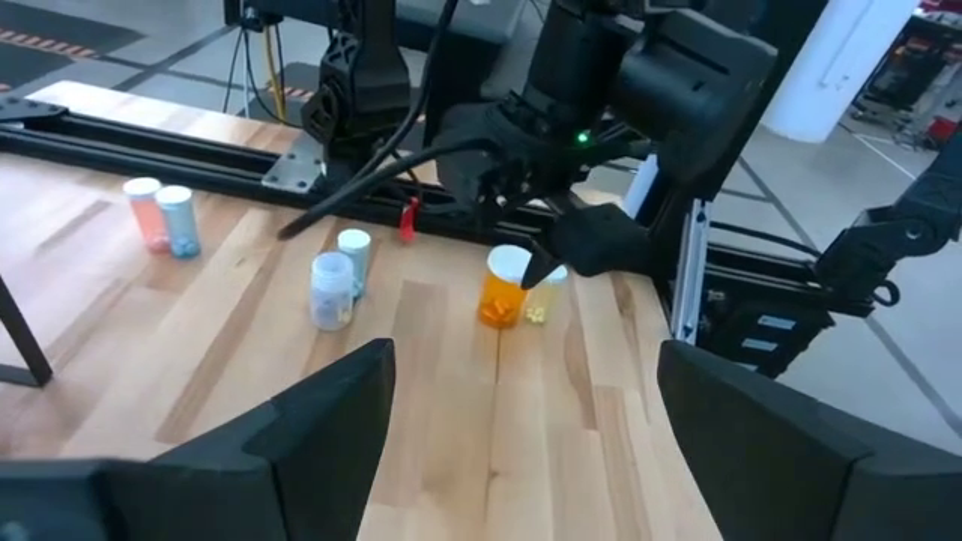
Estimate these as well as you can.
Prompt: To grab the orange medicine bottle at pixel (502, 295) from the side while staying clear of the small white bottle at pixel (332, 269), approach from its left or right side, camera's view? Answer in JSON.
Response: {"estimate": "right"}

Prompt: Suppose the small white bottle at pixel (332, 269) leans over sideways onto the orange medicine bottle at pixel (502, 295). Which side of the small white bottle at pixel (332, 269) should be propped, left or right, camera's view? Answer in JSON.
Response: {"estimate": "right"}

